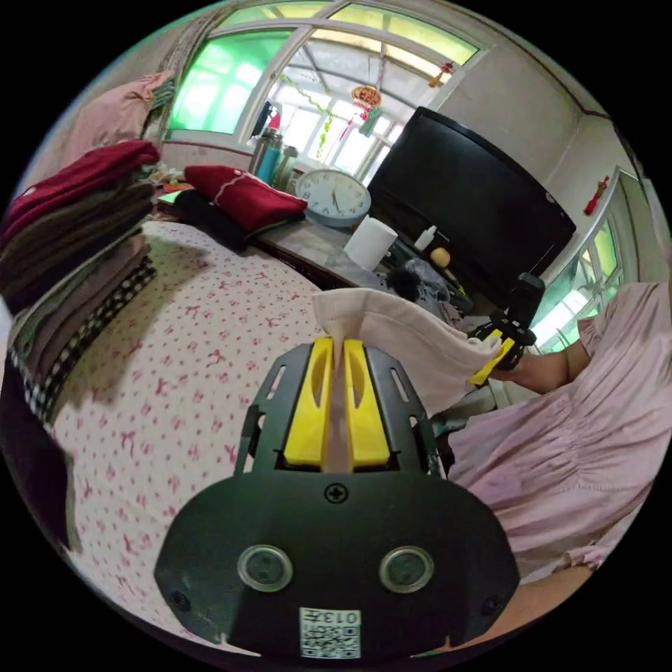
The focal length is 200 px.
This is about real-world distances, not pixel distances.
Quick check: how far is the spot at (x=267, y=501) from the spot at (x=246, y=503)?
0.6 centimetres

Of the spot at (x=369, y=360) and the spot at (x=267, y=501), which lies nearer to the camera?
the spot at (x=267, y=501)

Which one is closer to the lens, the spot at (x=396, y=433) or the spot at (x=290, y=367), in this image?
the spot at (x=396, y=433)

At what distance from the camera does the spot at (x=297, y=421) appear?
7.4 centimetres

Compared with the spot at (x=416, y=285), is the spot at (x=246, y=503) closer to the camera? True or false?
true

